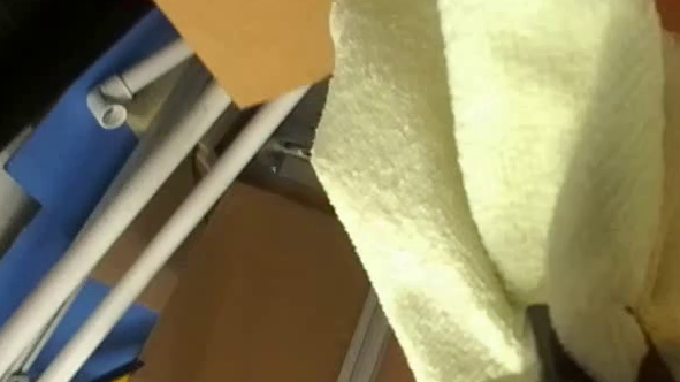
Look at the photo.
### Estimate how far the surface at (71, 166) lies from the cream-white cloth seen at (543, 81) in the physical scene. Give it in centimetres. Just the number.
122.1

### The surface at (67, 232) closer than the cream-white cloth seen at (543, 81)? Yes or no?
no

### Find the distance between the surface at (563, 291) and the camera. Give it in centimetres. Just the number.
15.2

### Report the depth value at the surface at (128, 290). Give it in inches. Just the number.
45.9

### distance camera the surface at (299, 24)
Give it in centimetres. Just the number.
50.9

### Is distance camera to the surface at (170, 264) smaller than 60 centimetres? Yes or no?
no

